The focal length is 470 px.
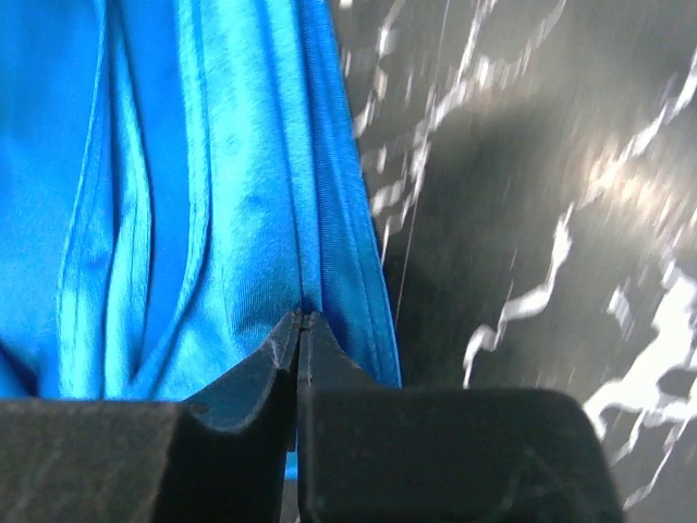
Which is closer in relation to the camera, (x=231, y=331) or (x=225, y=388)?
(x=225, y=388)

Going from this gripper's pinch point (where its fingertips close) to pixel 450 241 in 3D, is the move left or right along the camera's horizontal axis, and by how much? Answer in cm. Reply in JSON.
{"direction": "right", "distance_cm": 4.4}

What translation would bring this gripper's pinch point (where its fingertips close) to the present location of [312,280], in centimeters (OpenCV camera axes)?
(0.4, -1.3, -0.6)

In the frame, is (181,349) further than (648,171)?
Yes

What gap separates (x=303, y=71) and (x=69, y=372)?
0.14 m

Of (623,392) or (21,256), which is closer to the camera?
(623,392)

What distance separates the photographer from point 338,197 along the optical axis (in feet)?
0.46

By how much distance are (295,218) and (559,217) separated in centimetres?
7.3

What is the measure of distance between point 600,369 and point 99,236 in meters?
0.17

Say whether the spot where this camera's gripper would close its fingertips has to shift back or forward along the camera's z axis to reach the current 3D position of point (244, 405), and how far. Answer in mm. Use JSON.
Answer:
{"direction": "back", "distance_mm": 74}

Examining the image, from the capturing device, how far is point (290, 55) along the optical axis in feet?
0.44

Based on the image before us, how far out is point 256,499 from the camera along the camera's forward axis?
0.195ft

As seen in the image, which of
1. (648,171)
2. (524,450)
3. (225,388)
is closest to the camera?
(524,450)

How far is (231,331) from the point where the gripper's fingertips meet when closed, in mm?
23

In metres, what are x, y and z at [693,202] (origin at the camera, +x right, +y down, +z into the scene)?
(0.083, -0.014, 0.117)

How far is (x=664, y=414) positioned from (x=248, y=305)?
12.1 centimetres

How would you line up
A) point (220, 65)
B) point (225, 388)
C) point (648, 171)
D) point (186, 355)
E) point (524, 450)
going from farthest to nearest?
1. point (186, 355)
2. point (220, 65)
3. point (648, 171)
4. point (225, 388)
5. point (524, 450)

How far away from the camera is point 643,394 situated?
5.10 inches

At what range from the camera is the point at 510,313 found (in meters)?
0.14

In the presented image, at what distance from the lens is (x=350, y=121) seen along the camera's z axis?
136mm

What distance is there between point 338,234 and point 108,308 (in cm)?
9.1

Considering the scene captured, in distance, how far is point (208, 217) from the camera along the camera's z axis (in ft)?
0.49

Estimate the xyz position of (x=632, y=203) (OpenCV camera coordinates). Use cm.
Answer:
(7.1, -1.5, 12.1)

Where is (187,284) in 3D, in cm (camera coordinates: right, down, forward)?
(-5.4, 0.8, 15.5)

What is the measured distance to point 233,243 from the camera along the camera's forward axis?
14.7cm

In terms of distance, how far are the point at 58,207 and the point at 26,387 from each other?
8.0 centimetres

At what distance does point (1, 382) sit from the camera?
184mm
